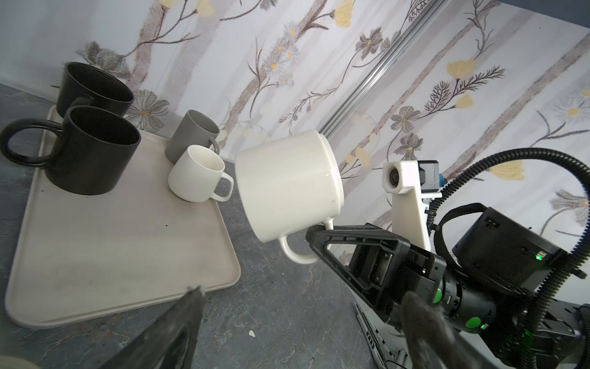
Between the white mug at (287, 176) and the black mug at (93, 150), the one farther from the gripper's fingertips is the black mug.
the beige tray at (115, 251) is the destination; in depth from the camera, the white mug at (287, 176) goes farther
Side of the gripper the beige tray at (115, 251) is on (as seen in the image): left
